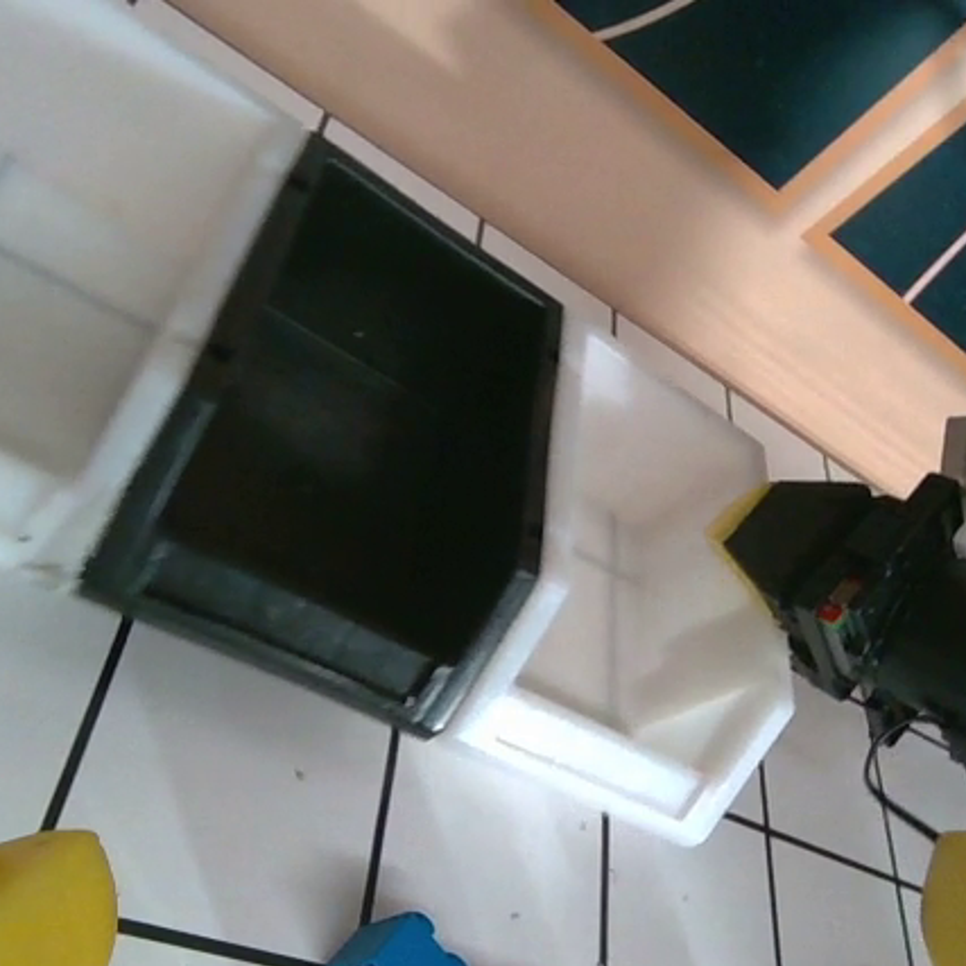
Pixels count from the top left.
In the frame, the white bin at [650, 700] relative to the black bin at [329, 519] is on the right.
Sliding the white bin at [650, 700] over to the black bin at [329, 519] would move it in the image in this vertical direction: up.
